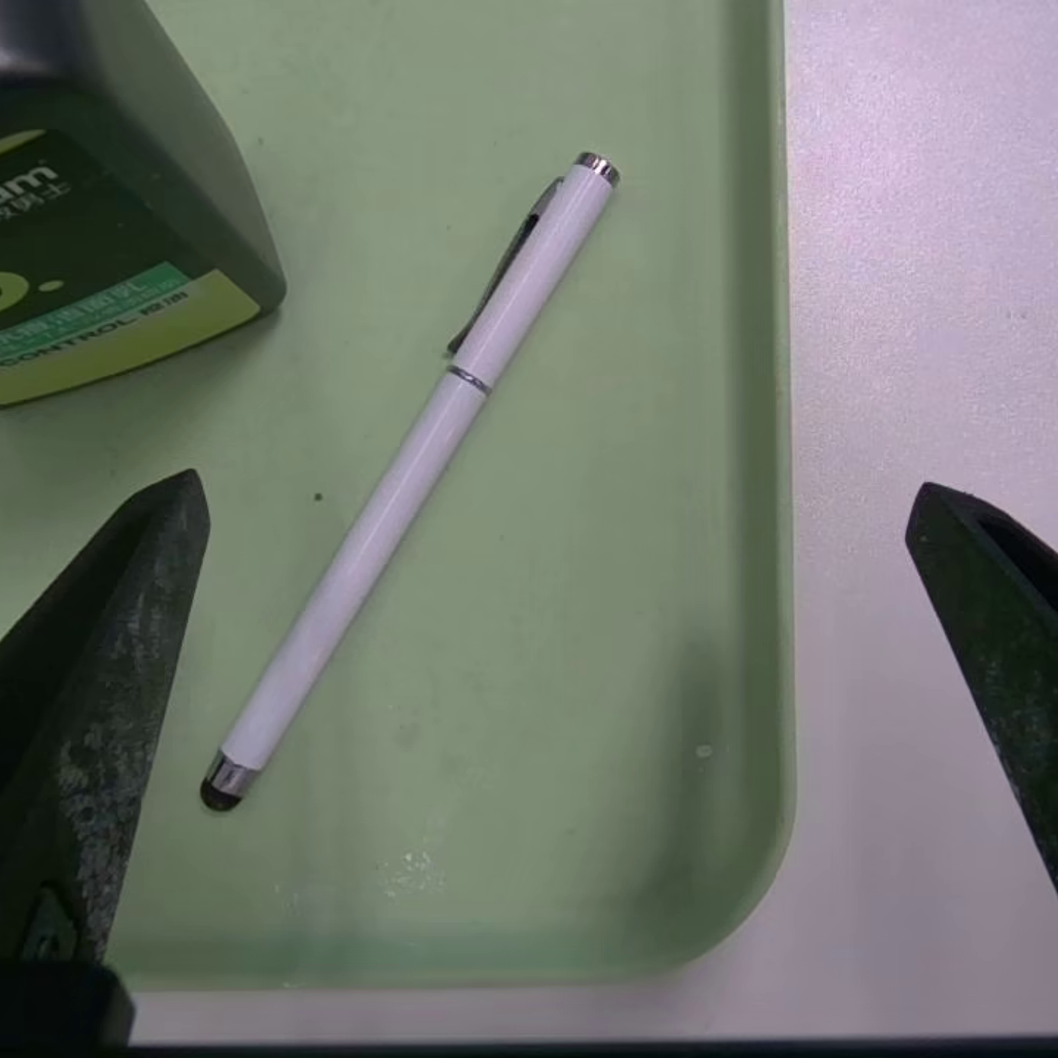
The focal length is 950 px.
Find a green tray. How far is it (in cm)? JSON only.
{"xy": [510, 825], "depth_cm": 18.2}
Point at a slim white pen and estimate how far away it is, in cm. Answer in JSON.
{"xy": [556, 229], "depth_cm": 17.3}
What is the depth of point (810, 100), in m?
0.181
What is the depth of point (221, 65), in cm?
18.0
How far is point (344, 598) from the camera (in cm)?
17.7
